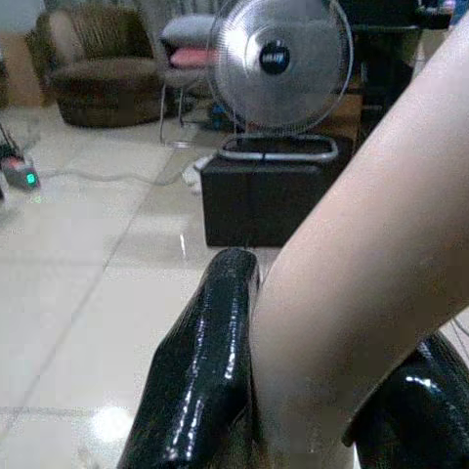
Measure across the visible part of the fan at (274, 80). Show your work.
Real size ≈ 40.2 cm
Endpoints: (208, 80), (348, 80)
Apparent size = 348 − 208 = 140 px
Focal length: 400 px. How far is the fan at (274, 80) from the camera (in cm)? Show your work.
Depth = focal length × real size / apparent size = 400 × 40.2 / 140 = 114.9 cm
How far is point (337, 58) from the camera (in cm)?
108.3
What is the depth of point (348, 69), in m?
1.095
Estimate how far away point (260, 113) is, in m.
1.159
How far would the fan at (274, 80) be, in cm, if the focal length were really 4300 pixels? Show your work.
Depth = focal length × real size / apparent size = 4300 × 40.2 / 140 = 1234.7 cm
